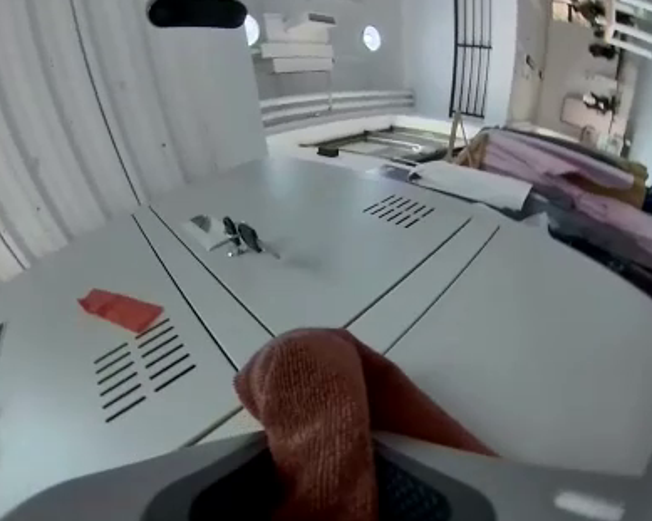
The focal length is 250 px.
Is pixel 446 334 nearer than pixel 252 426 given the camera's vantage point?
No

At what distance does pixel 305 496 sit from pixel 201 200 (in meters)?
0.349

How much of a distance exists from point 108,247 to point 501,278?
1.353 feet

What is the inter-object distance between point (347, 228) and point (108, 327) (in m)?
0.222

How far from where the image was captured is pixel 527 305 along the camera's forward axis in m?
0.153

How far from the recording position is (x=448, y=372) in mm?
122

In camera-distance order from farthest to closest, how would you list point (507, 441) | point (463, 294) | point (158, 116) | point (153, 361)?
1. point (158, 116)
2. point (463, 294)
3. point (153, 361)
4. point (507, 441)

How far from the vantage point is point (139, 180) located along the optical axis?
3.235 ft

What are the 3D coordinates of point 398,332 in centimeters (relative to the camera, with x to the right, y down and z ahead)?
(4.3, 4.2, 14.5)

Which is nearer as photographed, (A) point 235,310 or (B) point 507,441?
(B) point 507,441

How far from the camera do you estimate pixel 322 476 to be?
0.054 m

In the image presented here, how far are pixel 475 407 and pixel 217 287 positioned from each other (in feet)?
0.614

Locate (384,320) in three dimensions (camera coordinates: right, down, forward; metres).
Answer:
(0.037, 0.037, 0.152)

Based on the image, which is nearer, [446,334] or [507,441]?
[507,441]

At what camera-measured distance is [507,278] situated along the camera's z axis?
0.573 feet

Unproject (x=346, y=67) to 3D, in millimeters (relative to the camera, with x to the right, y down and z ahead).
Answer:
(256, -2193, 2594)

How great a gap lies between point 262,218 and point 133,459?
23.4 centimetres

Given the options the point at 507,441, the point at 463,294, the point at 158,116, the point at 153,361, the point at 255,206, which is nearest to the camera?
the point at 507,441

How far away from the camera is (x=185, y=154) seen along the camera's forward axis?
3.538 feet

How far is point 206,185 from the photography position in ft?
1.215

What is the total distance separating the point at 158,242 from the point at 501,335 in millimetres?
321

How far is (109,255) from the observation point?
23.7 cm

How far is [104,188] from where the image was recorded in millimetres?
892
